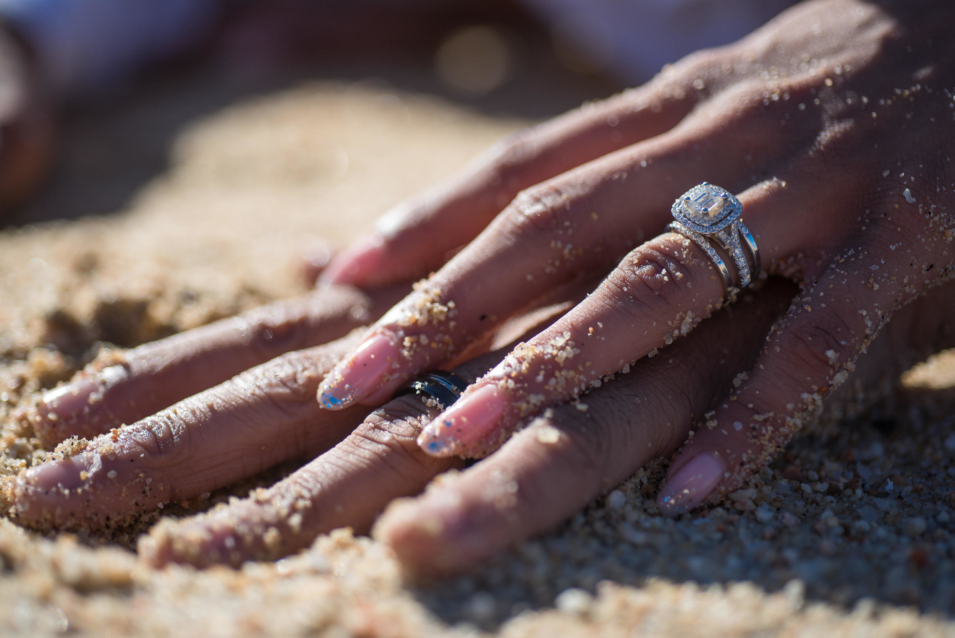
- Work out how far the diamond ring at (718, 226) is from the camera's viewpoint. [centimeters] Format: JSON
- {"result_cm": 16.2}
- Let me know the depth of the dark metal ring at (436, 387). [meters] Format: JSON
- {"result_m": 0.166}
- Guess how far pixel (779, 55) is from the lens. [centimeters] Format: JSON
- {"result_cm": 19.4}
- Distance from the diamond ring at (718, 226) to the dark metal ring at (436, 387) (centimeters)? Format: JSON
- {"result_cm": 6.2}
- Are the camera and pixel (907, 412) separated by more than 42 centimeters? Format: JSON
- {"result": false}
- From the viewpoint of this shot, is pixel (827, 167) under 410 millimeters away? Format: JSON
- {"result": true}
